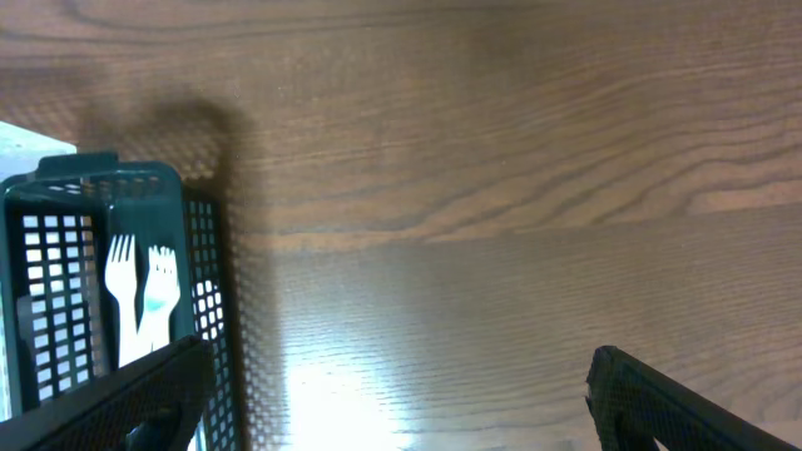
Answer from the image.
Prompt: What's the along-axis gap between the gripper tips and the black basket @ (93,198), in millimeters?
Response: 233

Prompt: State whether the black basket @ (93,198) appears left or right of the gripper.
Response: left

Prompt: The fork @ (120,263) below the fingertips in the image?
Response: no

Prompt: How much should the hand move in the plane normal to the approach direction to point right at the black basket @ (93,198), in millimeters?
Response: left: 249; down: 46

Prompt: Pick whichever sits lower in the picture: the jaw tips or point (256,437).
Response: point (256,437)

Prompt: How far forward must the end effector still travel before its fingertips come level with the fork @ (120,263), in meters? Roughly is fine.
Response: 0.23

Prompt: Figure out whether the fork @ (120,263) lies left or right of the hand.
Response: left

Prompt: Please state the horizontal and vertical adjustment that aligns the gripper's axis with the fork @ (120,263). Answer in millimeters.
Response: left: 240; down: 105

